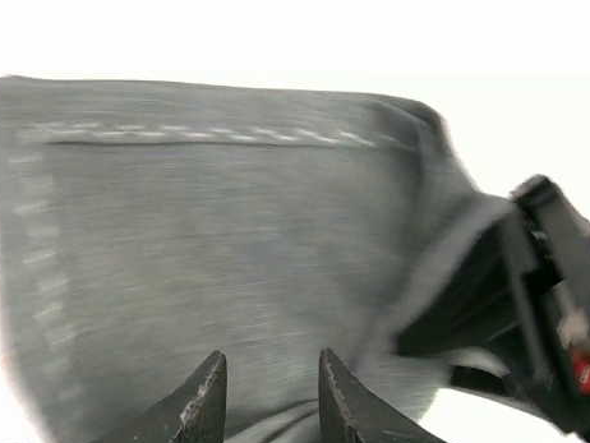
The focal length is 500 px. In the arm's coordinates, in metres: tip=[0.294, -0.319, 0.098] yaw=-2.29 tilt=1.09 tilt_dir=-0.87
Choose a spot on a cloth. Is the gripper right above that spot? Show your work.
Cloth: pixel (178, 224)
Where the gripper would land: (217, 370)
Gap right in the image ≈ -0.021 m
Gap up in the image ≈ 0.067 m
Image right, in the arm's axes = (cos(yaw), sin(yaw)) = (cos(-2.29), sin(-2.29)) = (-0.659, -0.752)
Image up, in the arm's axes = (-sin(yaw), cos(yaw)) = (0.752, -0.659)
Move = gap right × image right + gap up × image up = -0.021 × (-0.659, -0.752) + 0.067 × (0.752, -0.659) = (0.064, -0.028) m
Goal = tip + move = (0.294, -0.319) + (0.064, -0.028) = (0.358, -0.347) m
Length of the move = √(0.064² + (-0.028)²) = 0.070 m
Lined up (within 0.02 m)? 0.070 ≥ 0.02, so no
